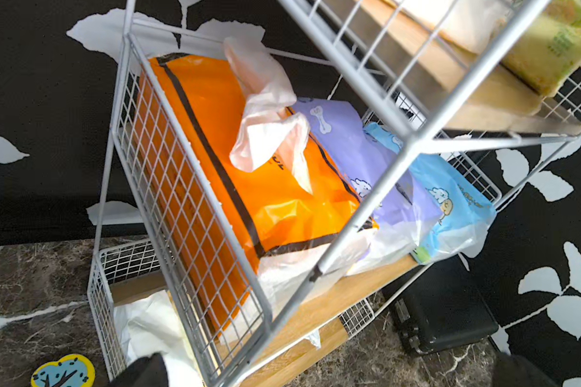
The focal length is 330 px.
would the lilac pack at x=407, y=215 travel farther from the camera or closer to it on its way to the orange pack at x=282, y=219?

closer

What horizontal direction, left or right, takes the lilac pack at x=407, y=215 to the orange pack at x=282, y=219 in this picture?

left

